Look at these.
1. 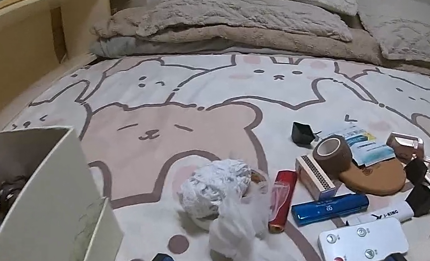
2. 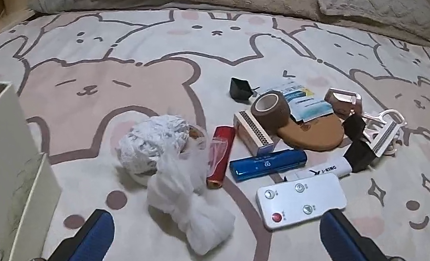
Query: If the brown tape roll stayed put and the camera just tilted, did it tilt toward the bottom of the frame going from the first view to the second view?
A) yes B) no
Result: A)
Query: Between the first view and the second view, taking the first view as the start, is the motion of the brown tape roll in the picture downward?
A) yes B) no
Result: B)
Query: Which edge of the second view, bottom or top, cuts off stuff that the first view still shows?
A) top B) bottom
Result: A)
